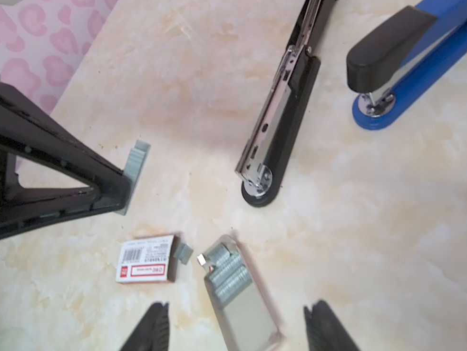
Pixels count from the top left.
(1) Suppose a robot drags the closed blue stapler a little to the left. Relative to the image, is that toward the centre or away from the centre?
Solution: Toward the centre.
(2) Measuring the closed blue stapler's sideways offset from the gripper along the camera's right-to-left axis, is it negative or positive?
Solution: Negative.
